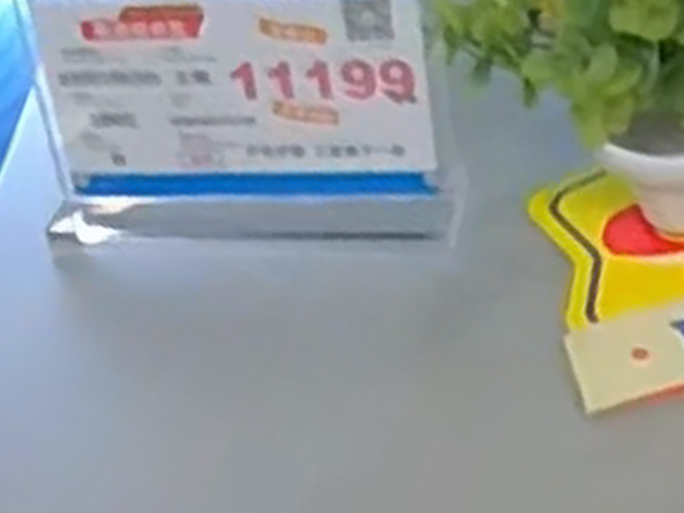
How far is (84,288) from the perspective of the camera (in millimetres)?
545

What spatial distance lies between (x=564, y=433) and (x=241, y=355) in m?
0.116

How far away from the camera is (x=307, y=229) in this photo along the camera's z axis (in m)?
0.548

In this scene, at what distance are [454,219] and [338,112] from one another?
0.188 feet

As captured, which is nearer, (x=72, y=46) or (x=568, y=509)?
(x=568, y=509)

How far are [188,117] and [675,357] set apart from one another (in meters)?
0.193

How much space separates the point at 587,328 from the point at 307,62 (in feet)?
0.437

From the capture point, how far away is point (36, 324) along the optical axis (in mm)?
527

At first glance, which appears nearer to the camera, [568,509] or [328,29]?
[568,509]

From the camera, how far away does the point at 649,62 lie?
17.94 inches

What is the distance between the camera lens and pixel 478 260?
20.62 inches

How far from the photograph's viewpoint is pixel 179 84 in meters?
0.530

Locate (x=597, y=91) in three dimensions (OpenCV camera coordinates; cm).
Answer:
(7.9, -5.1, 45.6)

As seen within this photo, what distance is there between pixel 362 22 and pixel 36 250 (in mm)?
154

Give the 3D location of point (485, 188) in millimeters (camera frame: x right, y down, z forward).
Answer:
(52, -25, 544)

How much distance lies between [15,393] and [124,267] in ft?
0.279

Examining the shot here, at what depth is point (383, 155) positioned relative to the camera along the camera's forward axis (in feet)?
1.749

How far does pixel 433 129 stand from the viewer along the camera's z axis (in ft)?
1.732

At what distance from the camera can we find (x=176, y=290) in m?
0.537

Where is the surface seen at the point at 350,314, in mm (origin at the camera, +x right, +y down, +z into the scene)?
(3, 20, 512)
